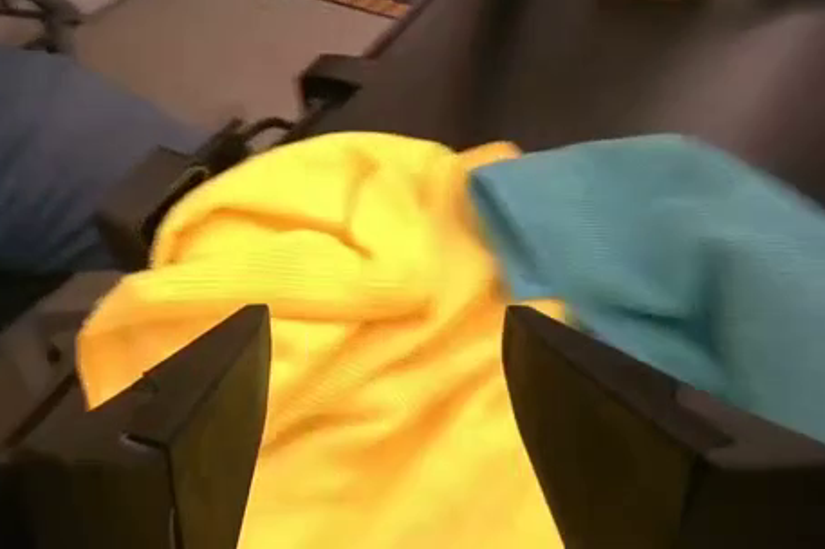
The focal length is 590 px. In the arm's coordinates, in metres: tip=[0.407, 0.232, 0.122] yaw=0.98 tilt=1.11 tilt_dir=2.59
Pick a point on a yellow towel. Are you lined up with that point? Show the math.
Yellow towel: at (327, 233)
Going straight down, the gripper lands at: (399, 507)
Offset right in the image ≈ -0.022 m
Offset up in the image ≈ 0.095 m
Image right, in the arm's axes = (cos(yaw), sin(yaw)) = (cos(0.98), sin(0.98)) = (0.557, 0.830)
Image up, in the arm's axes = (-sin(yaw), cos(yaw)) = (-0.830, 0.557)
Move = offset right × image right + offset up × image up = -0.022 × (0.557, 0.830) + 0.095 × (-0.830, 0.557) = (-0.091, 0.035) m
Goal = tip + move = (0.407, 0.232) + (-0.091, 0.035) = (0.316, 0.267) m
Distance to move = √((-0.091)² + 0.035²) = 0.097 m
Lined up (within 0.02 m)? 0.097 ≥ 0.02, so no
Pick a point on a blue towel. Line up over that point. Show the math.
Blue towel: at (744, 288)
Going straight down, the gripper lands at: (399, 507)
Offset right in the image ≈ 0.112 m
Offset up in the image ≈ 0.050 m
Image right, in the arm's axes = (cos(yaw), sin(yaw)) = (cos(0.98), sin(0.98)) = (0.557, 0.830)
Image up, in the arm's axes = (-sin(yaw), cos(yaw)) = (-0.830, 0.557)
Move = offset right × image right + offset up × image up = 0.112 × (0.557, 0.830) + 0.050 × (-0.830, 0.557) = (0.021, 0.121) m
Goal = tip + move = (0.407, 0.232) + (0.021, 0.121) = (0.428, 0.353) m
Distance to move = √(0.021² + 0.121²) = 0.123 m
Already lined up (within 0.02 m)? 0.123 ≥ 0.02, so no
